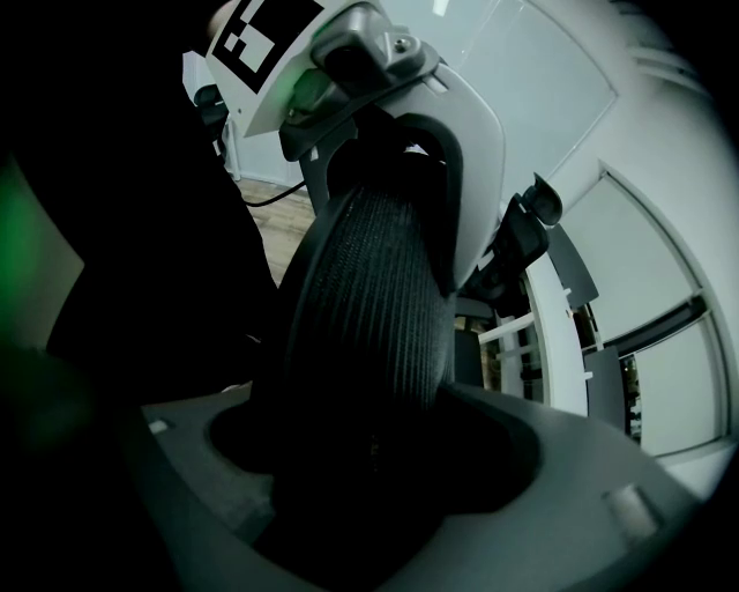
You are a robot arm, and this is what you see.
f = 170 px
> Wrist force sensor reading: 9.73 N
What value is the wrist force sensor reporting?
The wrist force sensor is reporting 9.73 N.
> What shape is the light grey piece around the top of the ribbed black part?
It is curved like an arch.
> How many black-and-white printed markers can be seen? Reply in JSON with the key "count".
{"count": 1}
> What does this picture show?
A wide-angle view of an indoor room with pale walls and dark chairs, largely blocked by a ribbed black part with grey pieces around it and a black-and-white marker at the top.
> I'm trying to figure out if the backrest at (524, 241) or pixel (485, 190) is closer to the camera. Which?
pixel (485, 190)
